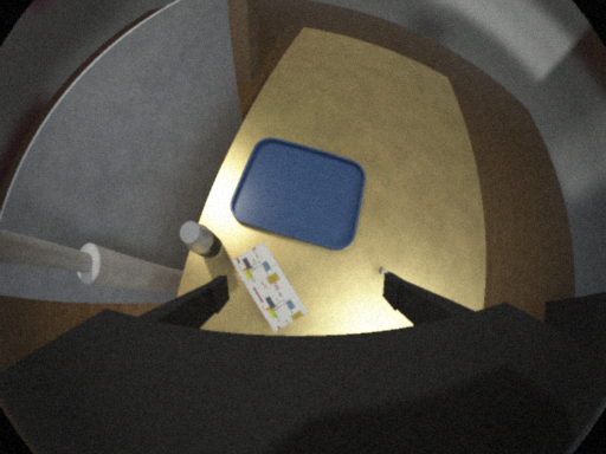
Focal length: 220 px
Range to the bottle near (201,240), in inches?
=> 11 in, roughly.
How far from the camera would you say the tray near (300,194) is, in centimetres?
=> Roughly 41 cm.
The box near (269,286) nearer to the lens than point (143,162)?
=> yes
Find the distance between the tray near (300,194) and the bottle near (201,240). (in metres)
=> Best guess: 0.20 m.
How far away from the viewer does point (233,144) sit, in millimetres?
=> I'd say 429 mm.
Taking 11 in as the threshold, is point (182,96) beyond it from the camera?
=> yes
